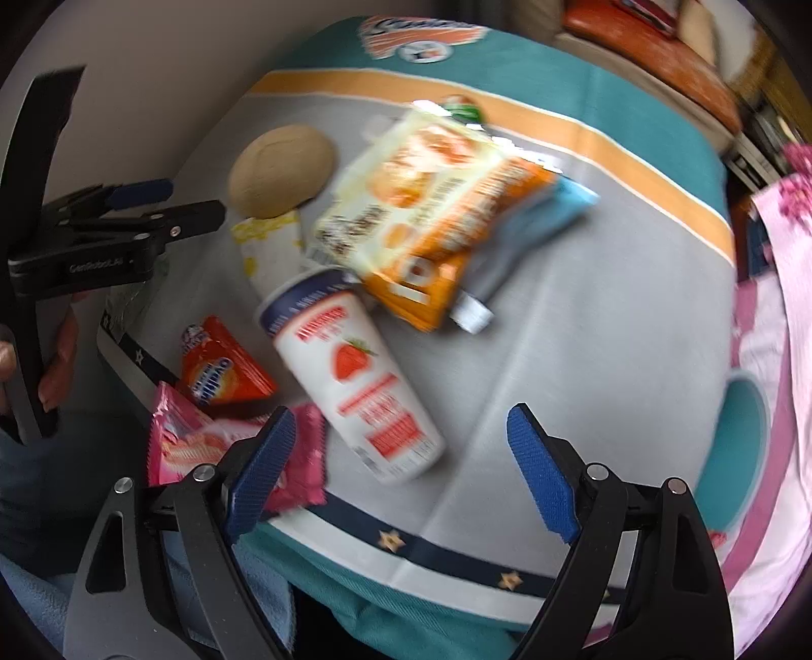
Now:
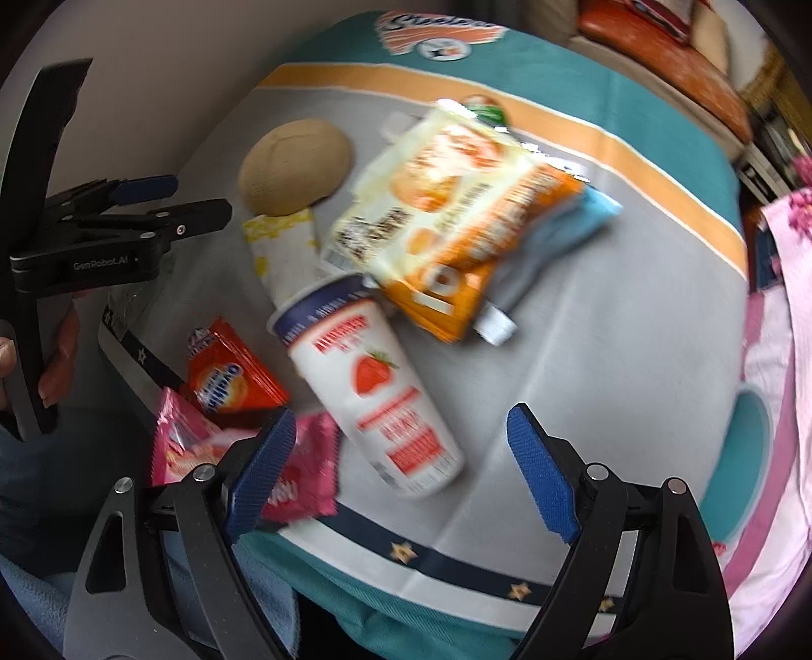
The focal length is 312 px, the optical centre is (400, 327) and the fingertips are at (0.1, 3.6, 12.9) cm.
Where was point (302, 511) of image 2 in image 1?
[292, 500]
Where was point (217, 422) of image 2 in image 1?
[210, 413]
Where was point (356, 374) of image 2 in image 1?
[335, 362]
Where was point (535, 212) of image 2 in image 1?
[506, 203]
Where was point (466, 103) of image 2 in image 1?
[443, 103]
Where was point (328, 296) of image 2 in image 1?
[308, 288]
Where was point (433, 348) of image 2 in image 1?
[414, 339]
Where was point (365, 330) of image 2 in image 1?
[344, 320]
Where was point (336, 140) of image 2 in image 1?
[319, 144]
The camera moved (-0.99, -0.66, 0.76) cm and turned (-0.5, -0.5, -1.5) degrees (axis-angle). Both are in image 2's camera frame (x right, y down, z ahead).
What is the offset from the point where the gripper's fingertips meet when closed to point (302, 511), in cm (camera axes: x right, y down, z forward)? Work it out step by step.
Match in image 1: (292, 500)
Lens distortion: too large to triangulate
Depth by eye ≈ 16.3 cm
Right of the camera ≈ -6.1 cm
Down from the camera ≈ 11.4 cm
Offset = (right, down, depth) - fingertips = (-6.1, 11.4, 16.3) - (0.1, 3.6, 12.9) = (-6.2, 7.8, 3.4) cm
Would closing now pinch that exact spot? no
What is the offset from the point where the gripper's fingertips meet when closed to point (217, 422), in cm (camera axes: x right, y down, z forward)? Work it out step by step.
Match in image 1: (210, 413)
Lens distortion: large, but it mostly cancels out here
Corrected for the turn = (210, 413) rotated by (0.5, 0.5, 1.5) degrees = (212, 405)
Parallax in y = 405 - 422 = -17 px
Pixels from centre = 405 - 327 = 78 px
Depth = (focal length · move down - pixels from centre · move ahead) / parallax = (312 · (-0.66) - 78 · 0.76) / (-17) = (-205.92 - 59.28) / (-17) = -265.2 / (-17) = 15.6 cm
Right of the camera ≈ -10.8 cm
Down from the camera ≈ 5.6 cm
Offset = (right, down, depth) - fingertips = (-10.8, 5.6, 15.6) - (0.1, 3.6, 12.9) = (-10.9, 2.0, 2.7) cm
Would closing now pinch that exact spot? no
